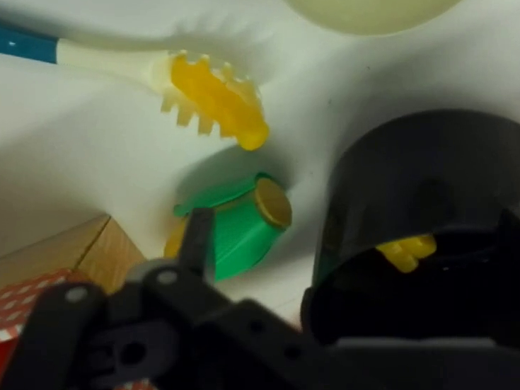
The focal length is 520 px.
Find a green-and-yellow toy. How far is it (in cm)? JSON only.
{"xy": [247, 228], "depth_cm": 24.4}
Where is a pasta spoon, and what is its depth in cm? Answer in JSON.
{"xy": [109, 58], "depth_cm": 23.5}
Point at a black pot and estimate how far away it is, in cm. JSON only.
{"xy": [448, 170], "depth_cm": 19.4}
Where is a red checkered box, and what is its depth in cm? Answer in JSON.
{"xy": [10, 299], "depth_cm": 23.2}
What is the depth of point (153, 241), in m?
0.310
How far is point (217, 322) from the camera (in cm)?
9.3
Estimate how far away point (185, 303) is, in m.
0.106
